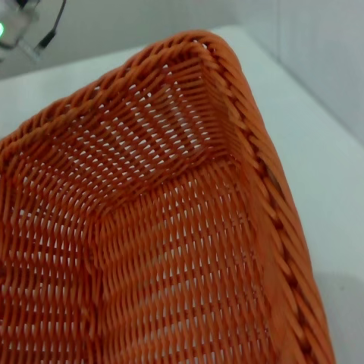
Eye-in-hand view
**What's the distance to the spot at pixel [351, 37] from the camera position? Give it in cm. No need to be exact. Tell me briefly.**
The camera sees the spot at pixel [351, 37] at a depth of 51 cm.

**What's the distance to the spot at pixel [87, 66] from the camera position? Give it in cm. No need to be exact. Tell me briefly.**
The camera sees the spot at pixel [87, 66] at a depth of 84 cm.

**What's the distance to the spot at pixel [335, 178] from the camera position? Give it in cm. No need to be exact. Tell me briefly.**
The camera sees the spot at pixel [335, 178] at a depth of 53 cm.

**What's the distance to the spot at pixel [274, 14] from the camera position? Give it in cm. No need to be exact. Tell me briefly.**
The camera sees the spot at pixel [274, 14] at a depth of 70 cm.

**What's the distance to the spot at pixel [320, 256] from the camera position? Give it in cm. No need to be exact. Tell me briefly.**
The camera sees the spot at pixel [320, 256] at a depth of 46 cm.

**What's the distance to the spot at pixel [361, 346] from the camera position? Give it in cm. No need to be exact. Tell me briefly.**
The camera sees the spot at pixel [361, 346] at a depth of 38 cm.

